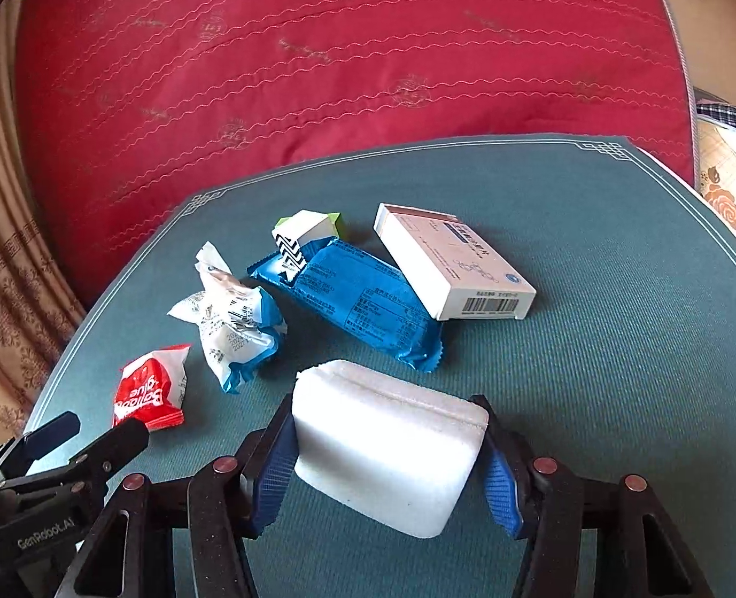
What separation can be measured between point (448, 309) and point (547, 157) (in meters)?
0.318

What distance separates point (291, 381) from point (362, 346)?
47 millimetres

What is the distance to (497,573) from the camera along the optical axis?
0.288ft

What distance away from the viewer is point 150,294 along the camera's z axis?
32.0 centimetres

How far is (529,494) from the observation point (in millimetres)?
62

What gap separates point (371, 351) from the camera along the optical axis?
0.188 meters

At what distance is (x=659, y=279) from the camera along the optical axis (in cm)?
16.9

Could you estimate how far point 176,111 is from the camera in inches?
18.75

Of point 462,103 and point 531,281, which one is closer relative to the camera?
point 531,281

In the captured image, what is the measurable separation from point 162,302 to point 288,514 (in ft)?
0.861

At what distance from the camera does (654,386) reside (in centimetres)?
12.2

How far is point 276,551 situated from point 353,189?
34.8cm

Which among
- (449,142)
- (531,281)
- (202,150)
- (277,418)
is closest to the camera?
(277,418)

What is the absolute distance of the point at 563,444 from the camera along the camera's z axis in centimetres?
12.0

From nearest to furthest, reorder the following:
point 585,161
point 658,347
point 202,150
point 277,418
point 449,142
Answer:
point 277,418, point 658,347, point 585,161, point 449,142, point 202,150

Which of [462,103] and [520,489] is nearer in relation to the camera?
[520,489]

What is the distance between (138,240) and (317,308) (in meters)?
0.699

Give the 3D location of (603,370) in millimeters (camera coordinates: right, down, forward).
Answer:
(124, 36, 140)

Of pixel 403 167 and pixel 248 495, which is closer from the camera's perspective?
pixel 248 495

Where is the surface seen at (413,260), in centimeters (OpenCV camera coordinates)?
(2.4, -2.1, 17.6)

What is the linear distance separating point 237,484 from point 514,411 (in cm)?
12.6

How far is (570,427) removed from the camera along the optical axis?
125 millimetres

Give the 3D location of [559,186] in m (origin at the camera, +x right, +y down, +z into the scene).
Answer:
(0.193, -0.117, 0.282)
